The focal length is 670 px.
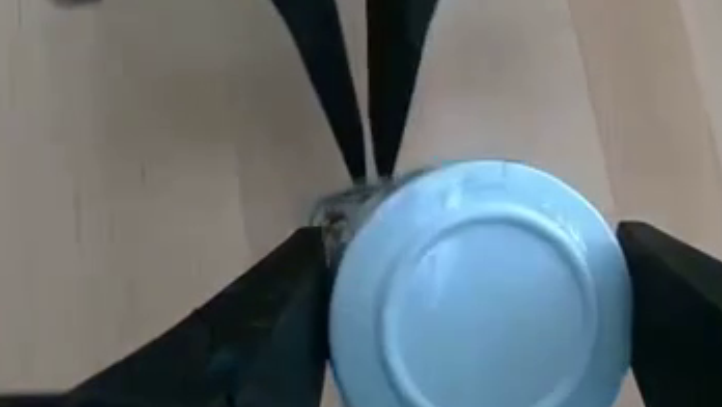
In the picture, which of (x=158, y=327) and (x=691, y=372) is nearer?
(x=691, y=372)

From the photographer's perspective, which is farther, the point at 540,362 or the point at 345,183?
the point at 345,183

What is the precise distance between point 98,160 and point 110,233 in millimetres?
27

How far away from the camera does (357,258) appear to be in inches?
3.49

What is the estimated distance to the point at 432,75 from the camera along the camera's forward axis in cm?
26.0

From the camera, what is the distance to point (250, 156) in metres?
0.254

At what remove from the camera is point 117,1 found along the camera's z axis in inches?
10.29

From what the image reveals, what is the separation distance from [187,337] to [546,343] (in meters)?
0.047

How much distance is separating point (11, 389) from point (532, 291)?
0.699ft

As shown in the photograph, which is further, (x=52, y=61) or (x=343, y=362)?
(x=52, y=61)

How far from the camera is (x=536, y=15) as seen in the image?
0.866 ft

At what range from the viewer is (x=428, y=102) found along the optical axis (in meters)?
0.258

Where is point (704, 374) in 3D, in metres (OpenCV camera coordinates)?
(0.040, 0.020, 0.078)

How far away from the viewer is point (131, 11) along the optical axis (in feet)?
0.857

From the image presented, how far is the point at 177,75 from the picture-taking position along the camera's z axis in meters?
0.258

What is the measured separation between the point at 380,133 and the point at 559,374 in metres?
0.097

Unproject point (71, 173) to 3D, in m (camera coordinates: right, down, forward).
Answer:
(-0.105, -0.011, 0.252)

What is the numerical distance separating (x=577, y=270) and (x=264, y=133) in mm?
181

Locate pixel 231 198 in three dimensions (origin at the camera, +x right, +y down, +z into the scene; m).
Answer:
(-0.047, -0.002, 0.252)

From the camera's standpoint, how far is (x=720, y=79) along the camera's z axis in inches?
10.31

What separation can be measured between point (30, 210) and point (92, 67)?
2.24 inches
